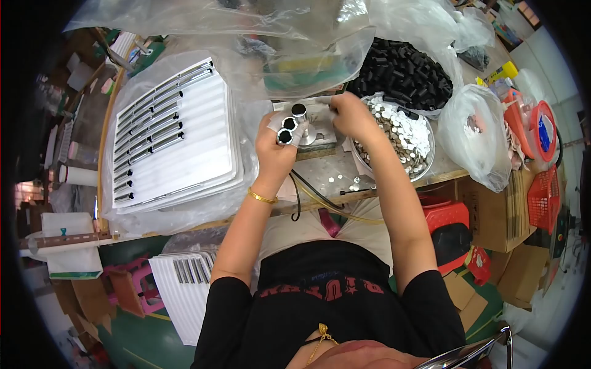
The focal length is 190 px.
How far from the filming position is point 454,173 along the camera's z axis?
39.4cm

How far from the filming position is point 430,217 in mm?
581

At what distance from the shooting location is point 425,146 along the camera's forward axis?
39.7 centimetres

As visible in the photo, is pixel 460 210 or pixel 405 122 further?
pixel 460 210

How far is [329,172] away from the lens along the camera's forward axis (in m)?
0.433

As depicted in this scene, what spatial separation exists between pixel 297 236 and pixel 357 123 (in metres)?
0.331

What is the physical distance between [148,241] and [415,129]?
1.881m

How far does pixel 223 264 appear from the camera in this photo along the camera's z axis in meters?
0.304

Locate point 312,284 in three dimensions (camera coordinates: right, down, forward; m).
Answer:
(0.013, 0.158, 0.306)

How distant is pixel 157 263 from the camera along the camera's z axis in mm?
550

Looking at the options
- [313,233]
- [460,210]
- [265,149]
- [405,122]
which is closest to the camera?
[265,149]

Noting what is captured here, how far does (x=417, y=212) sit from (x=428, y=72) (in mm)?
369

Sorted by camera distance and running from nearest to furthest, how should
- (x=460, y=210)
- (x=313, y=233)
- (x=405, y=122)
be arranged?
(x=405, y=122) → (x=313, y=233) → (x=460, y=210)

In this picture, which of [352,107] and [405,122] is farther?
[405,122]

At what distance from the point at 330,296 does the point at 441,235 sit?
52.0 cm

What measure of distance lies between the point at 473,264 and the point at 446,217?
0.863m

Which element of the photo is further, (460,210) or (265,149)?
(460,210)

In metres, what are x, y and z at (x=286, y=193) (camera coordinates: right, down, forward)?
(-0.040, 0.000, 0.427)

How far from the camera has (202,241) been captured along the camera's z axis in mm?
647

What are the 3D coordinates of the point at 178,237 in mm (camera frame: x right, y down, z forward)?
(-548, 191, 683)

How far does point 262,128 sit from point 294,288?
25.9cm

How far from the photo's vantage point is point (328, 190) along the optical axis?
0.431 m

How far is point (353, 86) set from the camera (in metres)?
0.399
